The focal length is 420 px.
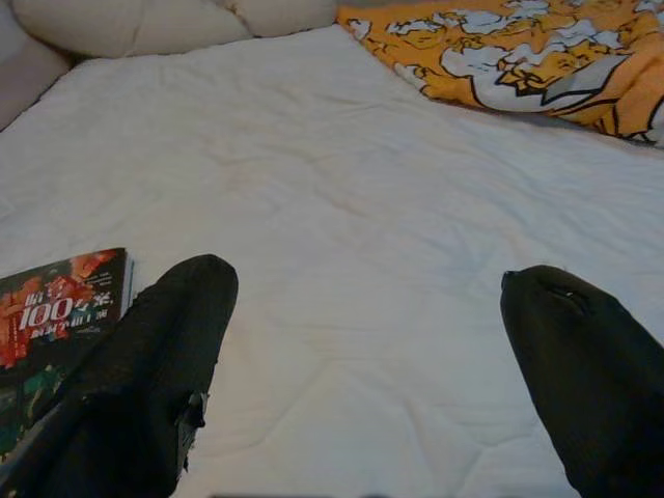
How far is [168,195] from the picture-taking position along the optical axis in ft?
1.836

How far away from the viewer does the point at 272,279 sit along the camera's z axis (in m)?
0.424

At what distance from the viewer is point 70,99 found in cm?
87.6

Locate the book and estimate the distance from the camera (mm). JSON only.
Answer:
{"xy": [52, 321], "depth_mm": 375}

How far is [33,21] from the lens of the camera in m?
0.971

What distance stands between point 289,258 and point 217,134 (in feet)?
1.134

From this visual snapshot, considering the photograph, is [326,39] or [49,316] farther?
[326,39]

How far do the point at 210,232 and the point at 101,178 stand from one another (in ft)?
0.804

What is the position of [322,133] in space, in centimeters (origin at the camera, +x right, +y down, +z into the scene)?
(-2.6, -18.4, 65.9)

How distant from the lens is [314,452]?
30.1cm

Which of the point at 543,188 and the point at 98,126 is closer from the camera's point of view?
the point at 543,188

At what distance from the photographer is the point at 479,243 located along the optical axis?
439 mm

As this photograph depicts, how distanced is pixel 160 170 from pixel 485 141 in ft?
1.523

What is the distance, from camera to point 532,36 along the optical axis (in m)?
0.901

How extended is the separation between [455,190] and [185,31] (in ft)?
2.936

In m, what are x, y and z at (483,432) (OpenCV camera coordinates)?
(0.104, 0.129, 0.305)

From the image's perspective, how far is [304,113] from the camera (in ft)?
2.362

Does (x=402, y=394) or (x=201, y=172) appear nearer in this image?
(x=402, y=394)
